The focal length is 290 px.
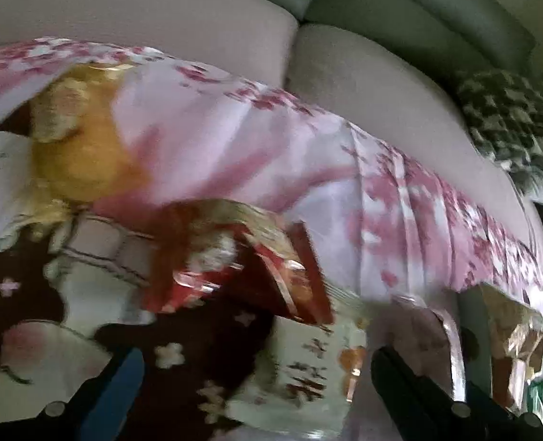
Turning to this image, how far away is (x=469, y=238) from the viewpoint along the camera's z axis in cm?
28.0

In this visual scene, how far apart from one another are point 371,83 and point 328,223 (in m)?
0.343

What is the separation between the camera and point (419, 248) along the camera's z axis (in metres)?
0.227

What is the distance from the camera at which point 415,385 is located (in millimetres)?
76

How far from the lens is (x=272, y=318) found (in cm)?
14.8

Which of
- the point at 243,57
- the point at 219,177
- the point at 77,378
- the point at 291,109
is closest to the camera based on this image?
the point at 77,378

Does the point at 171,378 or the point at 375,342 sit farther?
the point at 375,342

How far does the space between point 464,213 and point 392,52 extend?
627 mm

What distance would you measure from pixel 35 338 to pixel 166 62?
26.0 centimetres

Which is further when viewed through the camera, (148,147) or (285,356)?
(148,147)

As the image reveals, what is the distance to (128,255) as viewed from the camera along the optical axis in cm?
13.7

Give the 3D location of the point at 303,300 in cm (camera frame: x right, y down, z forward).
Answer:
(1.4, 3.4, 12.0)

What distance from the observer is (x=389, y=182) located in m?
0.264

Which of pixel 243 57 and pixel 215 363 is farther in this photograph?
pixel 243 57

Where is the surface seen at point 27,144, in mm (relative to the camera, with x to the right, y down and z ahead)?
(-157, -59, 139)

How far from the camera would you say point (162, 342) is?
0.397ft

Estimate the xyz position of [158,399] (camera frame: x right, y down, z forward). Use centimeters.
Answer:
(-5.0, 7.8, 10.5)

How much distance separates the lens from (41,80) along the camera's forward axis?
177mm

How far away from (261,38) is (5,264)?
1.536 feet

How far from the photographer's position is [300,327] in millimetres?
136

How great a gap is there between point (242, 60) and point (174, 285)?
0.338 metres

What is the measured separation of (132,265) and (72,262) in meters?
0.033

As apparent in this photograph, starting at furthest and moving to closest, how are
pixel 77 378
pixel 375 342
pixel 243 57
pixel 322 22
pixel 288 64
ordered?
pixel 322 22 > pixel 288 64 > pixel 243 57 > pixel 375 342 > pixel 77 378
